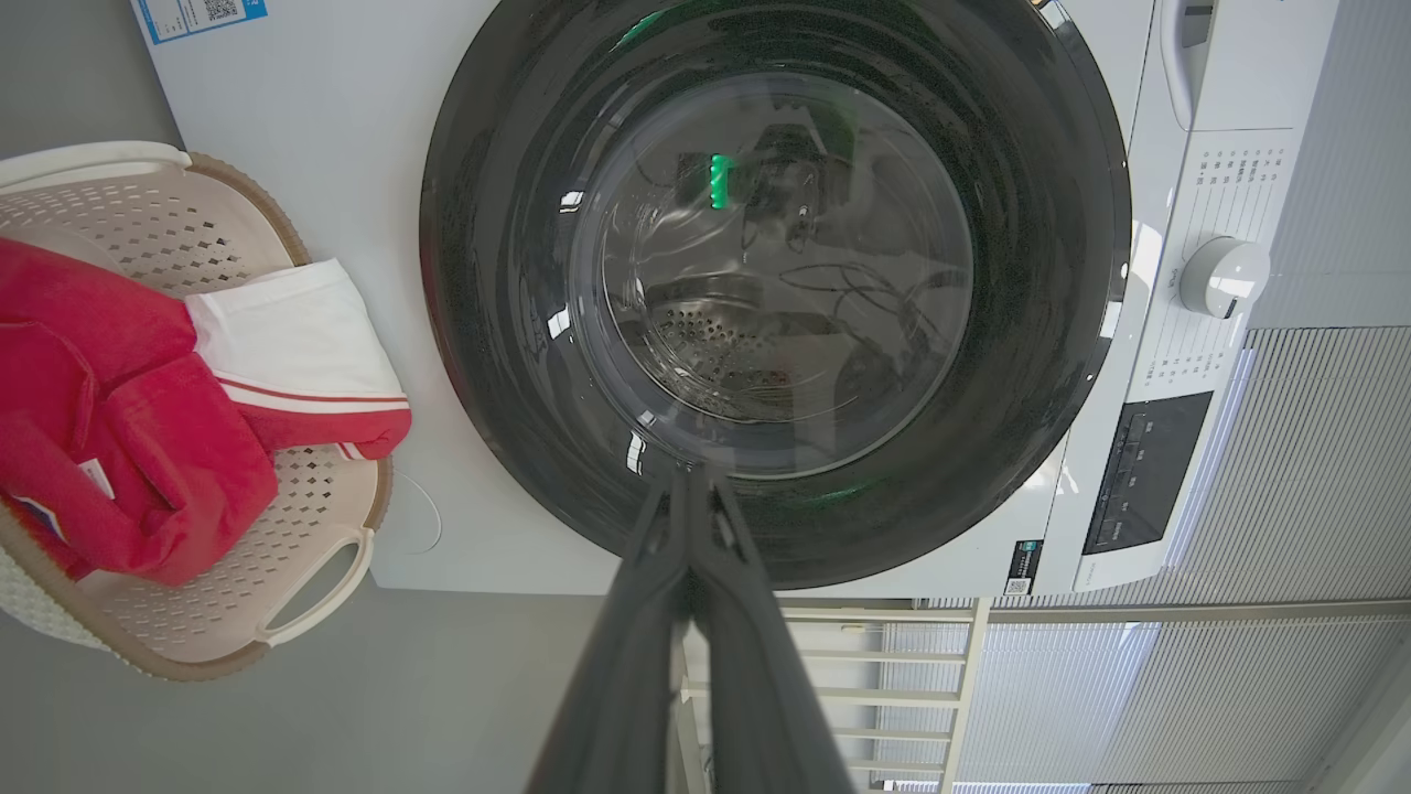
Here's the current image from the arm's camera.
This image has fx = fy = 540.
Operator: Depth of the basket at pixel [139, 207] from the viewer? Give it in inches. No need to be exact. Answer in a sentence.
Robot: The distance between the lens and the basket at pixel [139, 207] is 12 inches.
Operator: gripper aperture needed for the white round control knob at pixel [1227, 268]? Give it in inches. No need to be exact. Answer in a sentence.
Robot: The width across the white round control knob at pixel [1227, 268] works out to 2 inches.
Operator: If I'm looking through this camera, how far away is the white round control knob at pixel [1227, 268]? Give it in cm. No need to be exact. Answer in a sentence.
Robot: The white round control knob at pixel [1227, 268] is at a depth of 32 centimeters.
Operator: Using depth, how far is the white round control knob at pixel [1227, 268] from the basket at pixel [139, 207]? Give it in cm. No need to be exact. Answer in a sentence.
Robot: Taking depth into account, the white round control knob at pixel [1227, 268] and the basket at pixel [139, 207] are 66 centimeters apart.
